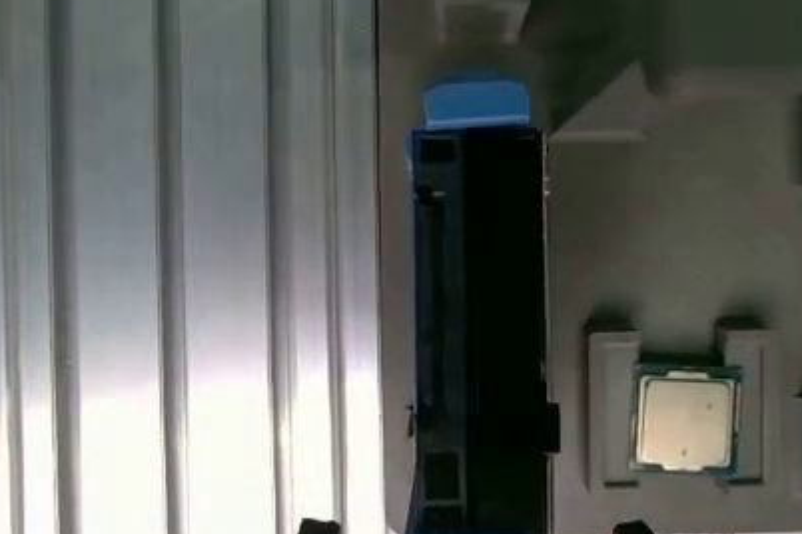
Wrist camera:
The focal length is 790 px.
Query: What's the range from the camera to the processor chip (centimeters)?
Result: 26.8 cm
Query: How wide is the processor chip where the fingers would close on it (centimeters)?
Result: 3.4 cm
